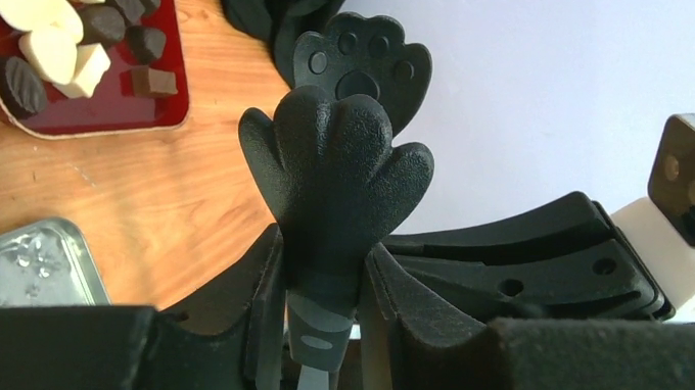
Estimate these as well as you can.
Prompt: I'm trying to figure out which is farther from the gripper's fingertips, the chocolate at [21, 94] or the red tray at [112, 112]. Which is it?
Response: red tray

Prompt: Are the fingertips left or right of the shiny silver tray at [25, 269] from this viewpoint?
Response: right

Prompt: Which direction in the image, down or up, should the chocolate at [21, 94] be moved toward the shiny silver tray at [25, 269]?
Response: down

